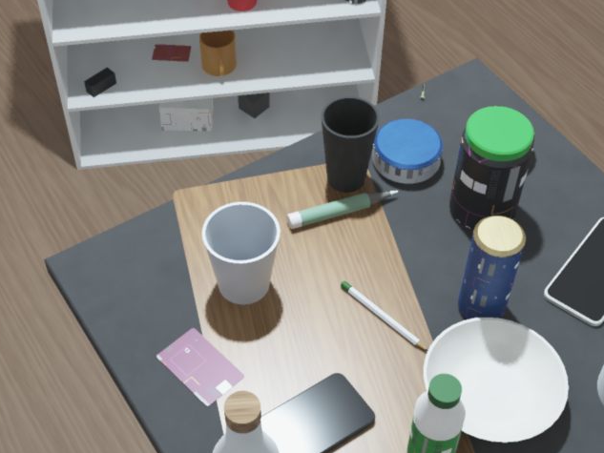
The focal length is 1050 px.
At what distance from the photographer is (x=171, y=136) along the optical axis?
251.9cm

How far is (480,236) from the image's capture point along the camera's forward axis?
1.075 metres

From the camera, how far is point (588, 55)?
272.5 centimetres

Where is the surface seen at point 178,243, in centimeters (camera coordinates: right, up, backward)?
(-14.6, -2.0, -123.5)

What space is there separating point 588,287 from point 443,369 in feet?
0.677

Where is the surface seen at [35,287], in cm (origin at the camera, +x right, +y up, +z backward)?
(-57.6, -13.2, -225.0)

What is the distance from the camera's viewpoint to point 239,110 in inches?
101.49

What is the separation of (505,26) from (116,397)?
4.746 feet

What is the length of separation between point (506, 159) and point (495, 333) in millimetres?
189

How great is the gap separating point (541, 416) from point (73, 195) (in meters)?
1.567

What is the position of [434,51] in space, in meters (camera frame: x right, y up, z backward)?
(0.344, 0.456, -2.732)

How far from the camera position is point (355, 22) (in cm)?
249.4

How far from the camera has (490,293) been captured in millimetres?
1116

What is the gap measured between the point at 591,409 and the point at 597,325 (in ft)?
0.348

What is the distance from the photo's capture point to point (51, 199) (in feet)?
7.889

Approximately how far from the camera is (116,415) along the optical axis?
2060 millimetres

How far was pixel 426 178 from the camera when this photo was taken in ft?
4.244
